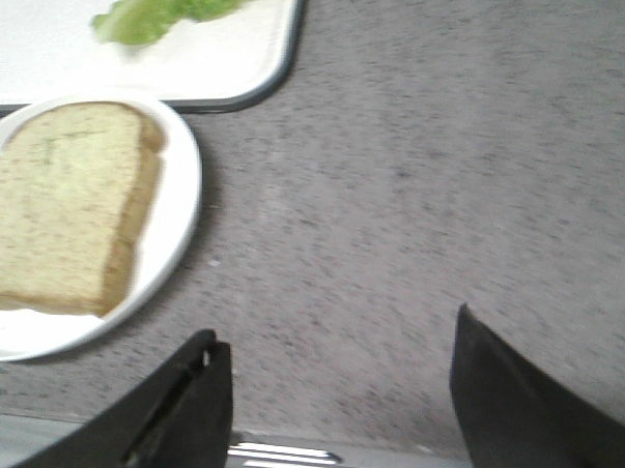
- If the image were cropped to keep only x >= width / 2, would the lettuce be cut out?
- Yes.
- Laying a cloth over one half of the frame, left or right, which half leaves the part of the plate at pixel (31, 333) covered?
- Left.
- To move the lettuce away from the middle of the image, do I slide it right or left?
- Left.
